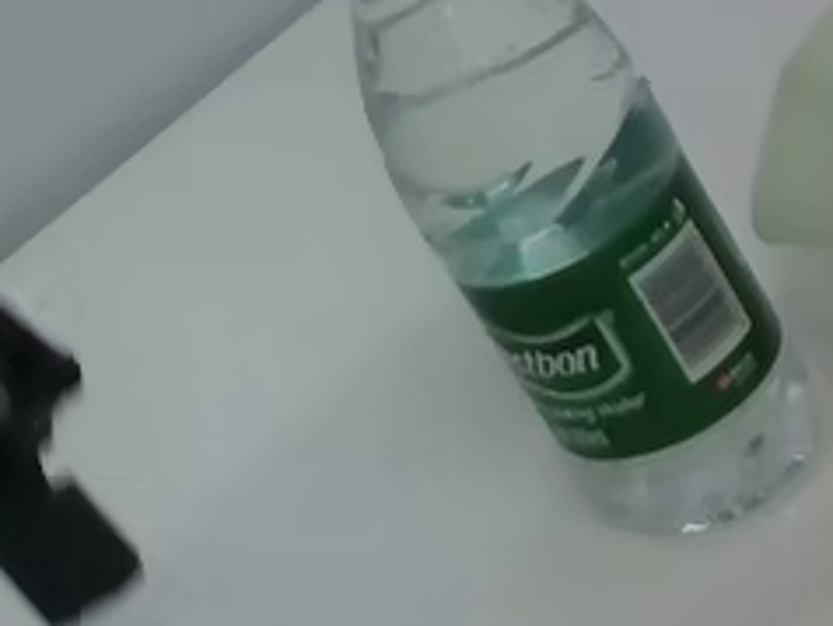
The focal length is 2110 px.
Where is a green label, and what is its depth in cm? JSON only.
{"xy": [603, 351], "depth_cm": 46.7}
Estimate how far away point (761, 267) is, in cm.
57.4
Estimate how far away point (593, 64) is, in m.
0.452
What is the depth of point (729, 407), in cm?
47.7
